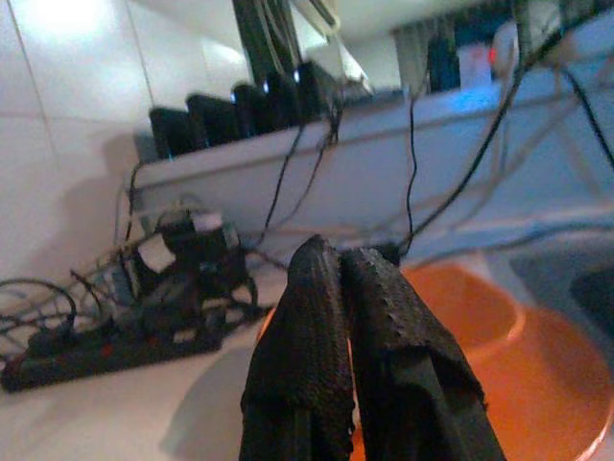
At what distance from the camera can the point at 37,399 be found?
0.419 metres

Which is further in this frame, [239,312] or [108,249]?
[108,249]

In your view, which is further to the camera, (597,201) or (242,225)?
(242,225)

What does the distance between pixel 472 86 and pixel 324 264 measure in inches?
23.06

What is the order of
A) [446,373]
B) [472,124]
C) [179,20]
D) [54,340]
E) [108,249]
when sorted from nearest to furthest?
1. [446,373]
2. [54,340]
3. [472,124]
4. [108,249]
5. [179,20]

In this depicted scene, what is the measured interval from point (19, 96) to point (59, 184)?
0.140 m

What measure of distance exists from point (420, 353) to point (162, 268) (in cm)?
57.1

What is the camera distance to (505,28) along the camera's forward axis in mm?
514

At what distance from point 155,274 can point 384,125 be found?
0.399m

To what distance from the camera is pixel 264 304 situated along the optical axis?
534 mm

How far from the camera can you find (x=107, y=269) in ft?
2.183

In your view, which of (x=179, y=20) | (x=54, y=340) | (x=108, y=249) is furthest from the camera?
(x=179, y=20)

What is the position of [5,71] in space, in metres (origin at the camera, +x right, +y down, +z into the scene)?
(-0.452, -0.239, 0.576)

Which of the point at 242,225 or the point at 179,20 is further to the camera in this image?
the point at 179,20

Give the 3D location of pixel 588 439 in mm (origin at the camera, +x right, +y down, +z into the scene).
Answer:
(136, 101, 189)

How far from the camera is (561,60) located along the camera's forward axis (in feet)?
1.557

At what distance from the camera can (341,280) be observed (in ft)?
0.288

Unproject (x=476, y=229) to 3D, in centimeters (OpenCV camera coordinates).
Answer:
(24.5, -0.5, 57.1)

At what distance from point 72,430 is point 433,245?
490 millimetres

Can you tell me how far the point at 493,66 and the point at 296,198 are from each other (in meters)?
0.346

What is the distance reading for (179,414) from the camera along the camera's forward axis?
334 mm

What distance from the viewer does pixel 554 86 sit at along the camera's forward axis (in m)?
0.483

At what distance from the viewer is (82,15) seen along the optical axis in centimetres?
70.7
